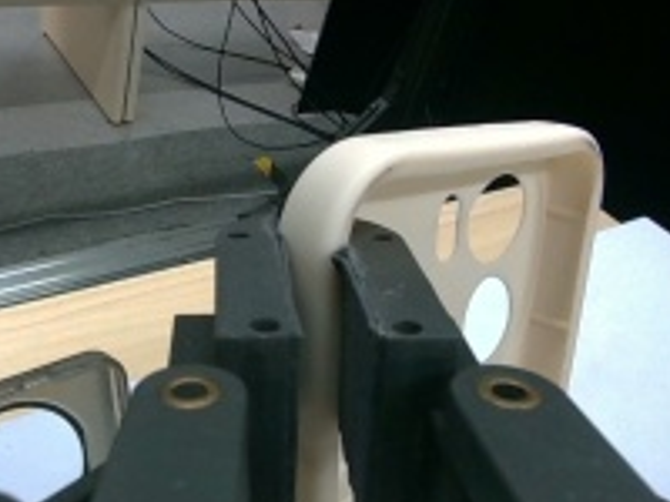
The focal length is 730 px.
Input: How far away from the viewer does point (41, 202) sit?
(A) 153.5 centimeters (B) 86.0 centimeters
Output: (A)
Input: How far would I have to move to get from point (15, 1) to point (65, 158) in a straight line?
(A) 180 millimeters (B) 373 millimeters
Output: (B)
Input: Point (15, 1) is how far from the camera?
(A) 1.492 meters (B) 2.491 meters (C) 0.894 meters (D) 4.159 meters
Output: (A)
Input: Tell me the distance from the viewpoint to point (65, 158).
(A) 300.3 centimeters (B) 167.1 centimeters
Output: (B)
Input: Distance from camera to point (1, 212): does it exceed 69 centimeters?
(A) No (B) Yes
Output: (B)
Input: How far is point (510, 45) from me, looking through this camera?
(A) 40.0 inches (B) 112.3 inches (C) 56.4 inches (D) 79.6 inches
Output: (C)
